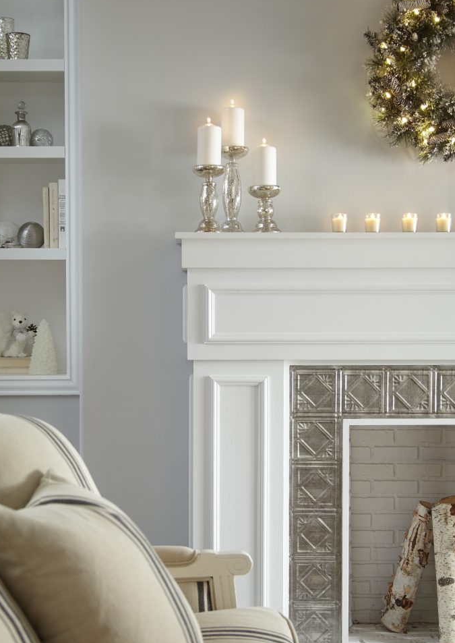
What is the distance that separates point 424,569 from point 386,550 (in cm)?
15

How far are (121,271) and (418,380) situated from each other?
3.61ft

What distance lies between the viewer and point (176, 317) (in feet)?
8.23

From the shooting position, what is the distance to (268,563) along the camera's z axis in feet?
7.33

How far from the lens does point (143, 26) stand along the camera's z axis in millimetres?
2484

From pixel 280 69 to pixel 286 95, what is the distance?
0.09m

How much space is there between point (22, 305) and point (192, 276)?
0.84 metres

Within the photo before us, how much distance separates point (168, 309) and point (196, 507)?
706mm

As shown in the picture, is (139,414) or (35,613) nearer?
(35,613)

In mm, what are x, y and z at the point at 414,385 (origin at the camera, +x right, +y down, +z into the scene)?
(613, 209, 2269)

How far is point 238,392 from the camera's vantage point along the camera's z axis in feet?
7.36

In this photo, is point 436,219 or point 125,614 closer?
point 125,614

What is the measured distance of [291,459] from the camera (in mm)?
2280

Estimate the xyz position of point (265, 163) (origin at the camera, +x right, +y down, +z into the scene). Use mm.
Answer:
(128, -536, 2349)

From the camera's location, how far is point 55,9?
2.67 metres

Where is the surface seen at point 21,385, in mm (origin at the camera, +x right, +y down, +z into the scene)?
(-747, 232, 2516)

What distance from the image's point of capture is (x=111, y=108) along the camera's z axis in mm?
2492

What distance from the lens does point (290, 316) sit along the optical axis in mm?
2225

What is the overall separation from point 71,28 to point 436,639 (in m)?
2.53

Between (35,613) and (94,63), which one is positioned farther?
(94,63)

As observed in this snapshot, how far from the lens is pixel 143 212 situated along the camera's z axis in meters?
2.50
